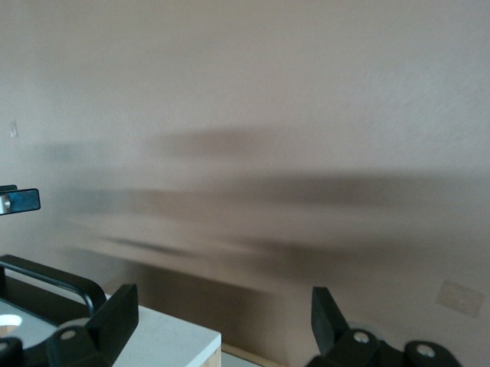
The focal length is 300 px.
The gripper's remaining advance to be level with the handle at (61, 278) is 74mm.
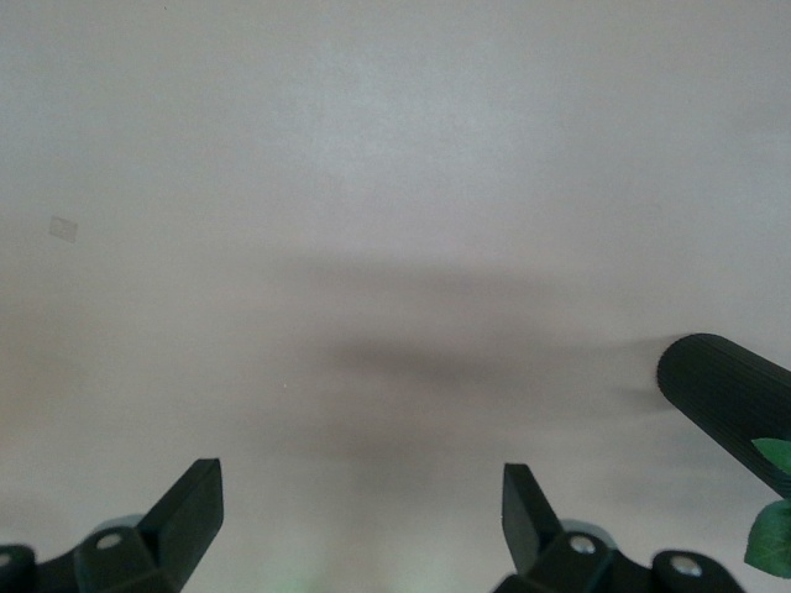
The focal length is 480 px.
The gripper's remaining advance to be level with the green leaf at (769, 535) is 139mm.
